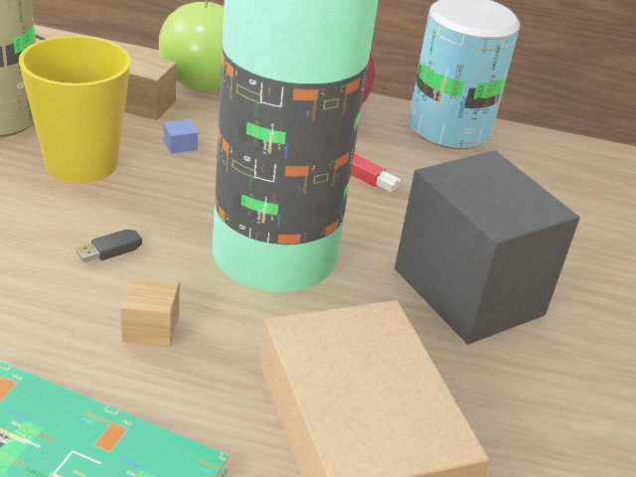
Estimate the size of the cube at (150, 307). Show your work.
True size ≈ 3.9 cm
Edges: (146, 343), (154, 279)
Size in pixels = √((154 − 146)² + (343 − 279)²) = 64 px
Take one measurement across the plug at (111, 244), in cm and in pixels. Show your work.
True size ≈ 4.3 cm
Edges: (79, 255), (139, 236)
Size in pixels = √((139 − 79)² + (255 − 236)²) = 63 px
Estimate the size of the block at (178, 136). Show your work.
True size ≈ 2.8 cm
Edges: (163, 138), (196, 134)
Size in pixels = √((196 − 163)² + (138 − 134)²) = 33 px
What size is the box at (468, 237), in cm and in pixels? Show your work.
True size ≈ 11.8 cm
Edges: (410, 191), (549, 301)
Size in pixels = √((549 − 410)² + (301 − 191)²) = 177 px
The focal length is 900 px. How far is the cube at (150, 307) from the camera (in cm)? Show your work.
Depth = focal length × true size / size in pixels = 900 × 3.9 / 64 = 54.8 cm
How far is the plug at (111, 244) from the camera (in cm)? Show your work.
Depth = focal length × true size / size in pixels = 900 × 4.3 / 63 = 61.4 cm
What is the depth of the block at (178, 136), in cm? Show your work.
Depth = focal length × true size / size in pixels = 900 × 2.8 / 33 = 76.4 cm
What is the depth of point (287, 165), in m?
0.537
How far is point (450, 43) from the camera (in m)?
0.714
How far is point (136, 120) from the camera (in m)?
0.751
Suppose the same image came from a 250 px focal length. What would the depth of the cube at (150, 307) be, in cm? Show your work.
Depth = focal length × true size / size in pixels = 250 × 3.9 / 64 = 15.2 cm
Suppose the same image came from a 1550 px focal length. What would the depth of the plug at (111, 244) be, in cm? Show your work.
Depth = focal length × true size / size in pixels = 1550 × 4.3 / 63 = 105.8 cm
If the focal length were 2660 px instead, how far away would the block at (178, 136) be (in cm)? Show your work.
Depth = focal length × true size / size in pixels = 2660 × 2.8 / 33 = 225.7 cm
